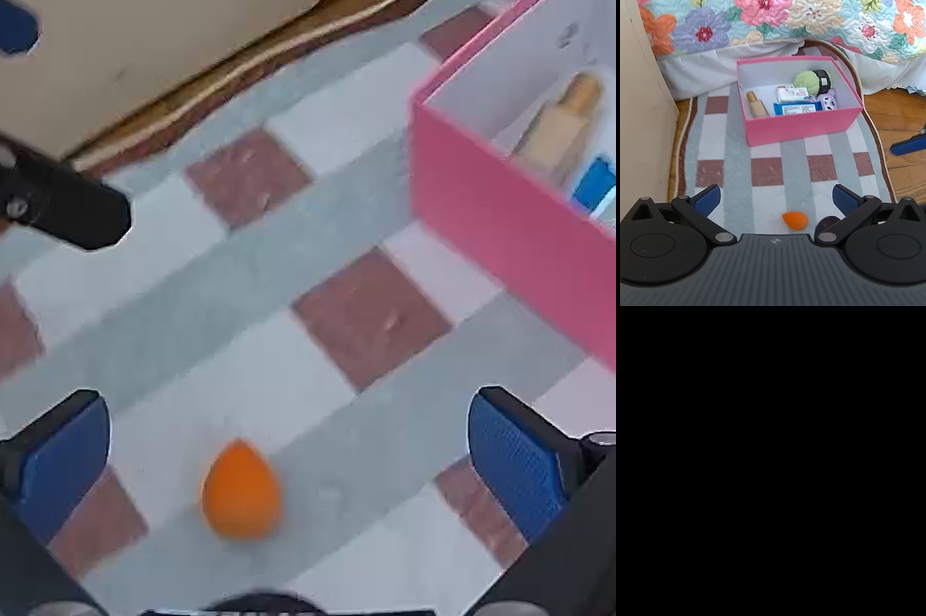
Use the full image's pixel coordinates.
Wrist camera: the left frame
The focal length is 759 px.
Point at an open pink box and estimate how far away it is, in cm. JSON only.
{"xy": [601, 299], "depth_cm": 35.9}
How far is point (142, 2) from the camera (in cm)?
48.4
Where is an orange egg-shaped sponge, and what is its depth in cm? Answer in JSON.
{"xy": [240, 489], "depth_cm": 35.4}
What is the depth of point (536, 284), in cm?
39.9
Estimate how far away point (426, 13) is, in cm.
57.0
